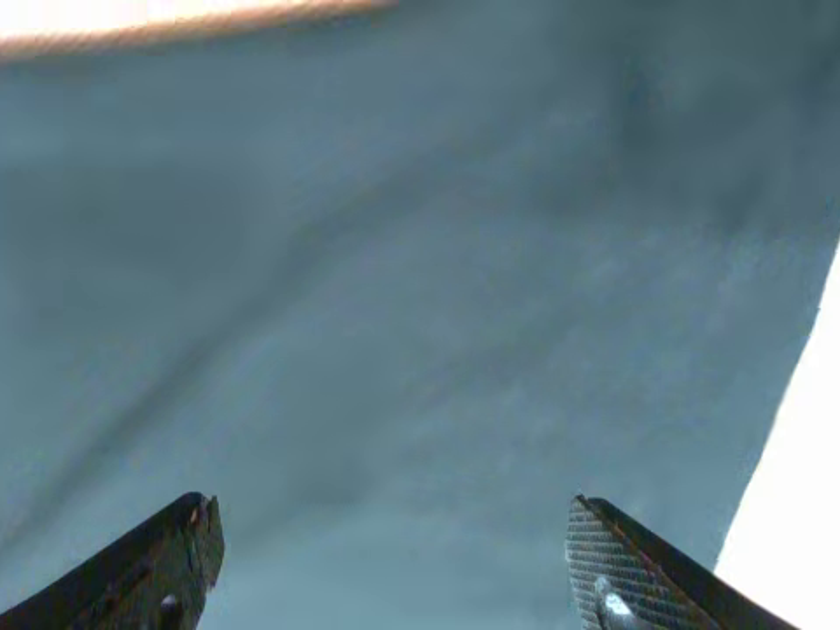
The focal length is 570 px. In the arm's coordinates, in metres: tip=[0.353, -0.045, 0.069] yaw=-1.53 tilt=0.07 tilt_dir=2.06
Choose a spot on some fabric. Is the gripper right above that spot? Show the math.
Fabric: pixel (366, 298)
Going straight down, the gripper lands at: (412, 309)
Error right in the picture ≈ -0.014 m
Error up in the picture ≈ 0.003 m
Picture right, in the arm's axes = (cos(yaw), sin(yaw)) = (cos(-1.53), sin(-1.53)) = (0.041, -0.999)
Picture up, in the arm's axes = (-sin(yaw), cos(yaw)) = (0.999, 0.041)
Move = error right × picture right + error up × picture up = -0.014 × (0.041, -0.999) + 0.003 × (0.999, 0.041) = (0.002, 0.014) m
New position = tip + move = (0.353, -0.045) + (0.002, 0.014) = (0.355, -0.031) m
Length of the move = √(0.002² + 0.014²) = 0.014 m
Lined up (within 0.02 m)? 0.014 < 0.02, so yes
